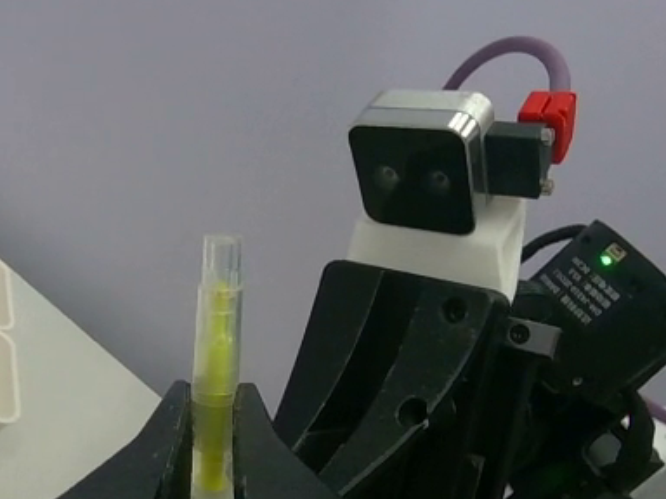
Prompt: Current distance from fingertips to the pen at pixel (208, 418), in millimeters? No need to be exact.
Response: 14 mm

